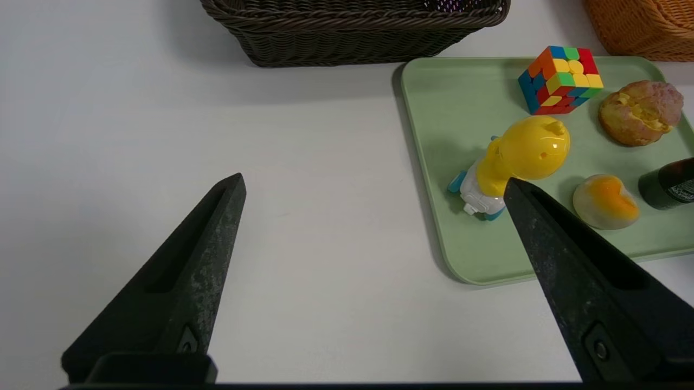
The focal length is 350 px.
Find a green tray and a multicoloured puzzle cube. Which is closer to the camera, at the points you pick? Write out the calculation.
Green tray: pixel (461, 91), depth ≈ 42.3 cm
Multicoloured puzzle cube: pixel (560, 82), depth ≈ 37.6 cm
Depths: 37.6 < 42.3
Answer: multicoloured puzzle cube
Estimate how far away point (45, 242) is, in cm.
29.6
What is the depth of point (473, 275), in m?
0.342
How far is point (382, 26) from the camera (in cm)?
31.8
